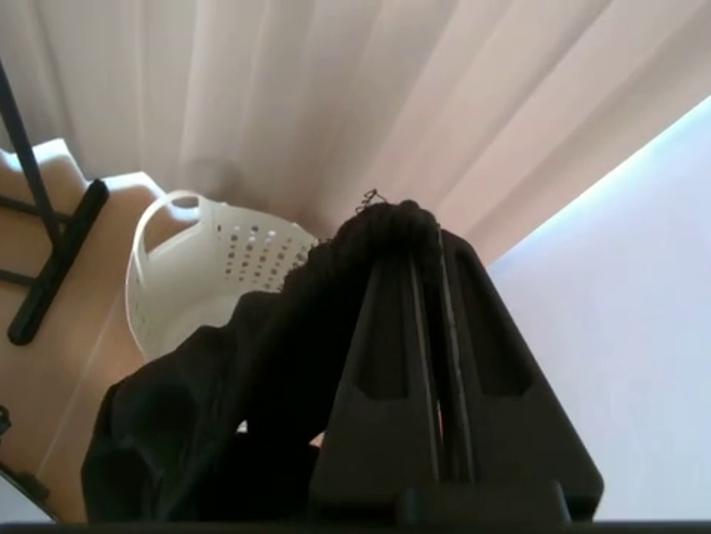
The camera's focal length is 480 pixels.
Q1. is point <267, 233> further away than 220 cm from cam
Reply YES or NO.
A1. NO

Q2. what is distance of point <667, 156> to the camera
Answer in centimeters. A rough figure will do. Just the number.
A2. 81

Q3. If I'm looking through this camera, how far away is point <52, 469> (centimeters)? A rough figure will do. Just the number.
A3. 94

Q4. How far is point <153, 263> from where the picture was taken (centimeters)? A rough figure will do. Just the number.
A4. 91

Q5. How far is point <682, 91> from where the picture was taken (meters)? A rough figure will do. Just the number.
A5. 0.76

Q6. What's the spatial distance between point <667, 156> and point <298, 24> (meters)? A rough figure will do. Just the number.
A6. 0.68

